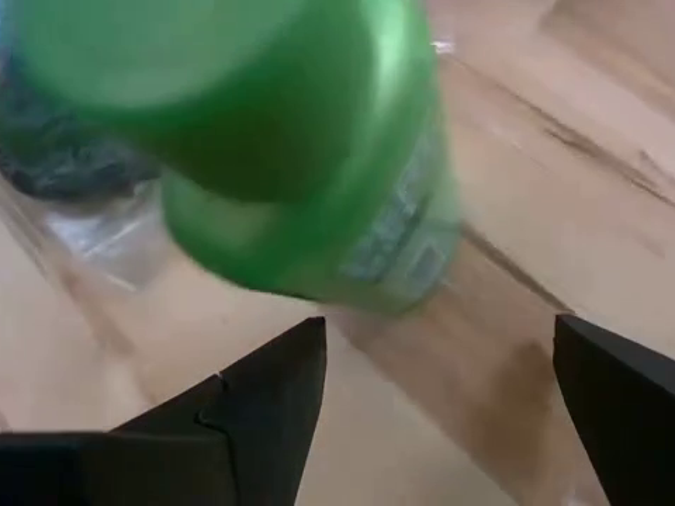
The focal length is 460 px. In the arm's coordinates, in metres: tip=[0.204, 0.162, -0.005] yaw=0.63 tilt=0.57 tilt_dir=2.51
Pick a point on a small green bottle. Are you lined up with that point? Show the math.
Small green bottle: pixel (297, 155)
Spot straight below the gripper: (456, 333)
Offset right in the picture: about -0.008 m
Offset up in the picture: about 0.017 m
Picture right, in the arm's axes = (cos(yaw), sin(yaw)) = (cos(0.63), sin(0.63)) = (0.808, 0.589)
Picture up, in the arm's axes = (-sin(yaw), cos(yaw)) = (-0.589, 0.808)
Move = offset right * picture right + offset up * picture up = -0.008 * (0.808, 0.589) + 0.017 * (-0.589, 0.808) = (-0.016, 0.009) m
Goal = tip + move = (0.204, 0.162) + (-0.016, 0.009) = (0.188, 0.171) m
Length of the move = sqrt((-0.016)^2 + 0.009^2) = 0.018 m
Lined up (within 0.02 m)? 0.018 < 0.02, so yes
